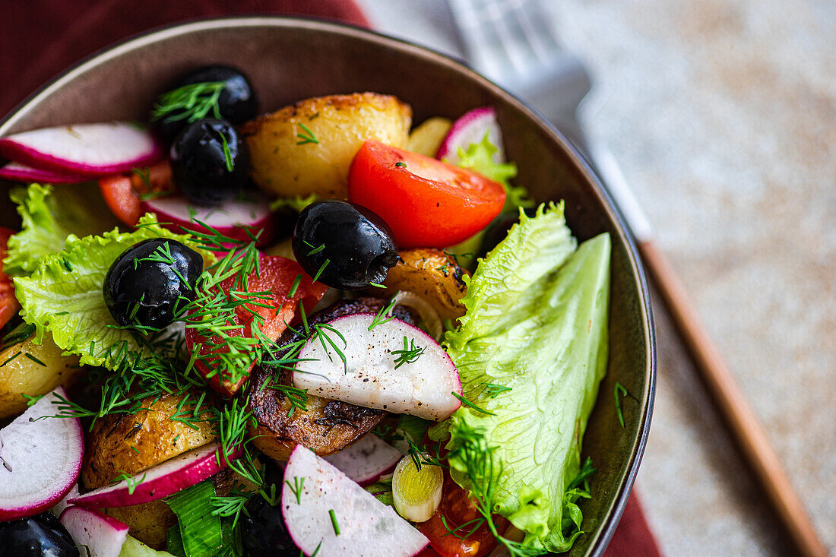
the fresh dill sprig located at <484, 482> depth: 18.6 cm
range to the roasted potato wedge located at <319, 412>: 19.4 cm
range to the golden potato piece located at <321, 141>: 22.0 cm
